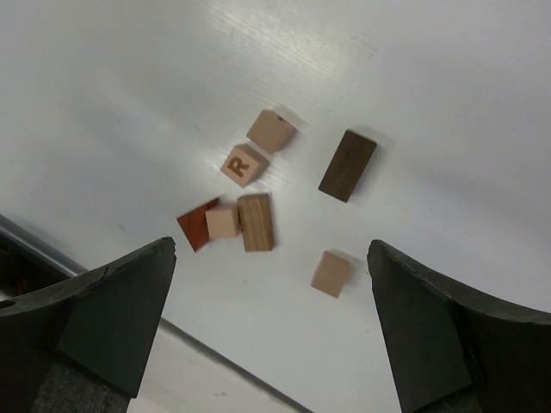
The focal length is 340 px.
- Compute the real length of the dark block located at [355, 151]. In cm, please. A rough figure will do. Digits only.
= 6
- Give me the width of the tan cube located at [222, 218], please. In cm, please. A rough figure will do. Digits only.
= 3
- I need the width of the tan block located at [270, 132]. In cm, please. A rough figure will do. Digits only.
= 3
- Tell me how wide the dark block located at [355, 151] is. In cm, please. A rough figure will do. Digits only.
= 3
- Need the closer of the dark block located at [355, 151] and the tan cube located at [222, 218] to the camera.
= dark block
- Give me the depth of the reddish-brown block located at [192, 223]. In cm, please. A rough figure will do. Digits only.
= 35
